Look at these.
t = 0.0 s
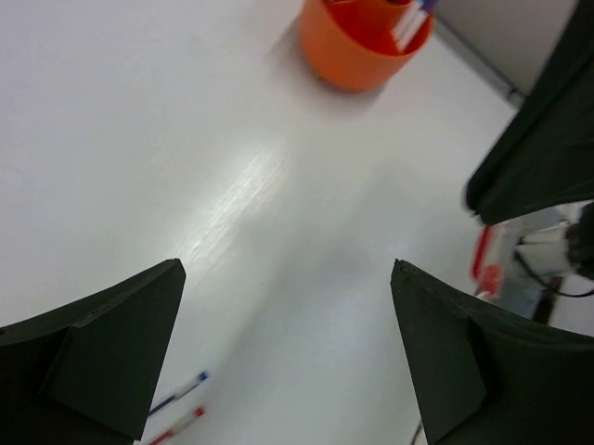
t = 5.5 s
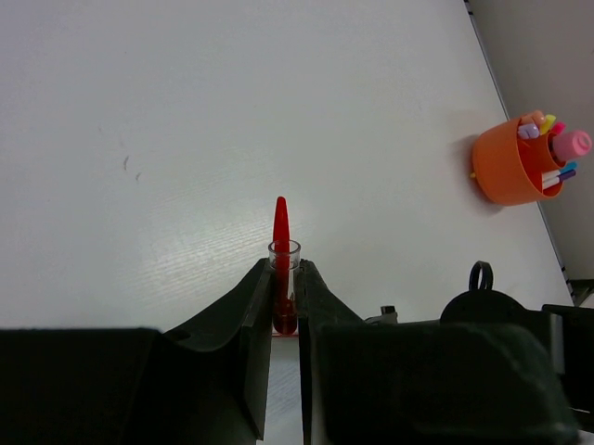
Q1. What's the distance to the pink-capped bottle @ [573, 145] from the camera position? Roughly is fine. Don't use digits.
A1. fifty-five centimetres

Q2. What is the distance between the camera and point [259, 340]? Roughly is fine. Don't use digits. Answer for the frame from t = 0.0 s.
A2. thirty-nine centimetres

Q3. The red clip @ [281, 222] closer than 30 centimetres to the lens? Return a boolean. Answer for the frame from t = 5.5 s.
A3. true

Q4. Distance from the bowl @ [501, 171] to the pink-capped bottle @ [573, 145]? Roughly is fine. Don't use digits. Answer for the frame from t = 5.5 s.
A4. ten centimetres

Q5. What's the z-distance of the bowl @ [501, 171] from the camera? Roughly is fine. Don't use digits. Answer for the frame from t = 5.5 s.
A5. fifty-nine centimetres

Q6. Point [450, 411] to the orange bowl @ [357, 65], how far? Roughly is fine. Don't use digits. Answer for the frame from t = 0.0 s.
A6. thirty-nine centimetres

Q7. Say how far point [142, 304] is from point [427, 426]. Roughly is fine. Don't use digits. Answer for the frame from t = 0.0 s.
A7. nine centimetres

